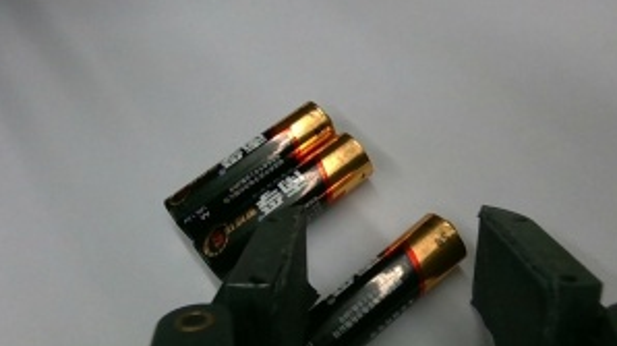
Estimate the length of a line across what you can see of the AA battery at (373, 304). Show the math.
Physical size: about 1.3 cm
Opposite edges: (352, 279), (388, 322)
Size in the image = sqrt((388 - 352)^2 + (322 - 279)^2) = 56 px
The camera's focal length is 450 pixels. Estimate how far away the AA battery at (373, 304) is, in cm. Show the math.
Depth = focal length * physical size / size in the image = 450 * 1.3 / 56 = 10.4 cm
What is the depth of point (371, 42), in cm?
15.2
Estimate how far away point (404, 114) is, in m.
0.14
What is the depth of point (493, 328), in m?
0.10
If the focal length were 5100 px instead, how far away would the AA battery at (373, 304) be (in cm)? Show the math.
Depth = focal length * physical size / size in the image = 5100 * 1.3 / 56 = 118.4 cm
